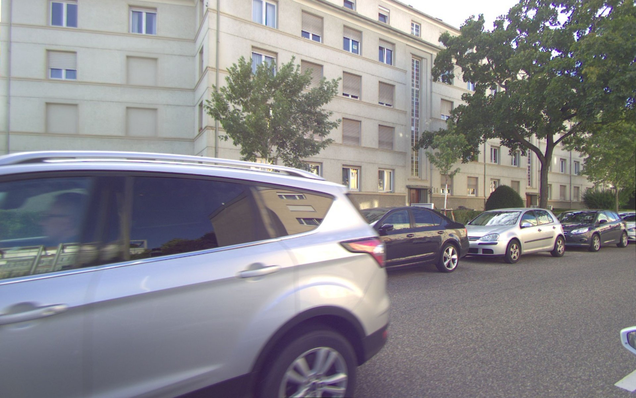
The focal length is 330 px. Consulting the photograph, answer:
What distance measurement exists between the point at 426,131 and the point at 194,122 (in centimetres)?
1453

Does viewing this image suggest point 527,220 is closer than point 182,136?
Yes

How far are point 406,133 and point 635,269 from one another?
18942mm

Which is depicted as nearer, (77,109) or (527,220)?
(527,220)

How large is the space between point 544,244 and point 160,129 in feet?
66.4

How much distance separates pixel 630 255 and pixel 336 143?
600 inches

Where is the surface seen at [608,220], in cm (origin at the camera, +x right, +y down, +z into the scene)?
(1098, 68, 1245)

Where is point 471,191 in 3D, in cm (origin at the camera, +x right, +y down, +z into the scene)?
(1388, -85, 2986)

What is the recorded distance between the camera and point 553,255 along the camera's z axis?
967cm

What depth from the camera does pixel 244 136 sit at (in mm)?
10200

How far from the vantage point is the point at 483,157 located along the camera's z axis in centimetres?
3027

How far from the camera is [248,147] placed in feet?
33.0

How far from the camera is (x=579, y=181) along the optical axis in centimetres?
4144

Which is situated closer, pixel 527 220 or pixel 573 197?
pixel 527 220

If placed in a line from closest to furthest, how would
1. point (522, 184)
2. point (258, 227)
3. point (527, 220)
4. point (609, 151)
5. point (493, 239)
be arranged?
point (258, 227), point (493, 239), point (527, 220), point (609, 151), point (522, 184)

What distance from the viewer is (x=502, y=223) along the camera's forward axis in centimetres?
887

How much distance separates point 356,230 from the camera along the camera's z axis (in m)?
2.30

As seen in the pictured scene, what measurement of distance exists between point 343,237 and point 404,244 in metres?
0.53

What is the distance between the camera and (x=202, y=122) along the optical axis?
57.6 feet

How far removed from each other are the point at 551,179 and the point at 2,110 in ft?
159

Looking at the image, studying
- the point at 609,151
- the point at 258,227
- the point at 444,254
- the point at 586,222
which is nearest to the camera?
the point at 258,227

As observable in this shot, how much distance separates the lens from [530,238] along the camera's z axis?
9.22 meters

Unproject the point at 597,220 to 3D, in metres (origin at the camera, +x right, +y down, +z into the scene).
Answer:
(9.97, 0.64, 11.75)
